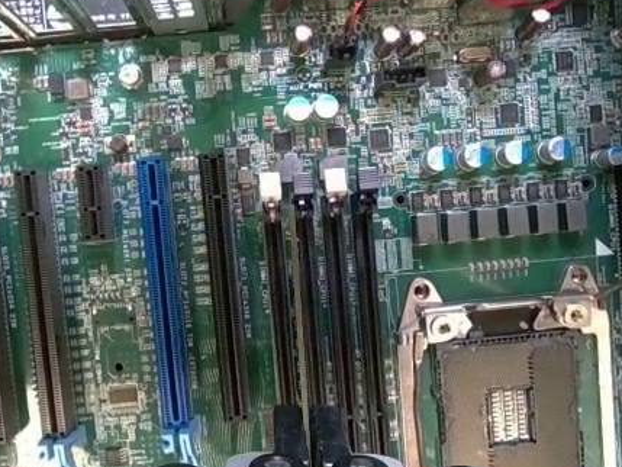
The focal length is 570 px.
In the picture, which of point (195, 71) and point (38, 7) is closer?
point (38, 7)

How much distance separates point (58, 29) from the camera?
18.4 centimetres

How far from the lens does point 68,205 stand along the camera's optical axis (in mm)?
193

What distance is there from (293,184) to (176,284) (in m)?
0.053

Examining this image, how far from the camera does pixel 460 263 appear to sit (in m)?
0.206

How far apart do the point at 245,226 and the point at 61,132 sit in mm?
72

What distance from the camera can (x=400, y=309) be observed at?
204mm

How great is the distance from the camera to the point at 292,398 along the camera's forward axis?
0.197 m

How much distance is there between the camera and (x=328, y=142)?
0.661ft

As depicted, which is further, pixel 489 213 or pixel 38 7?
pixel 489 213

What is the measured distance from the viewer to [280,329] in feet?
0.648

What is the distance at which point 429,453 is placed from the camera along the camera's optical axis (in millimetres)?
204

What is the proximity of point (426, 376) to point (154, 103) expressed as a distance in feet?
0.444

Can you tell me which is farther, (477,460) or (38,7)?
(477,460)

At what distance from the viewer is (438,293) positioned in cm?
20.6

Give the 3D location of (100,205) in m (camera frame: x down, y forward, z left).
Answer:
(-0.010, 0.188, 0.071)

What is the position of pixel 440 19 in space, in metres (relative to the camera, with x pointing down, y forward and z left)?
(-0.074, 0.206, -0.044)

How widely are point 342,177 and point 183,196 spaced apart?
0.184 feet

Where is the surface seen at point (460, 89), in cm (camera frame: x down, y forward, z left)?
(-5.0, 20.7, -5.2)

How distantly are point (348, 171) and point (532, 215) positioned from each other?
65 millimetres

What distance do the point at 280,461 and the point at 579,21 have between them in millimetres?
185
